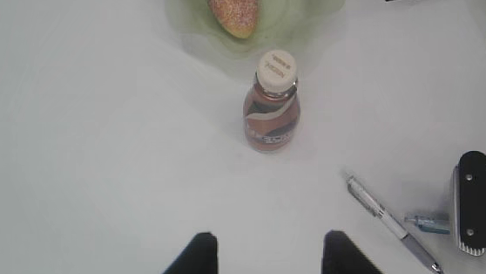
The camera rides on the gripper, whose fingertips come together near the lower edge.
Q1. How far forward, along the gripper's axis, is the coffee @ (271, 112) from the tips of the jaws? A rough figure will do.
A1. Roughly 11 in.

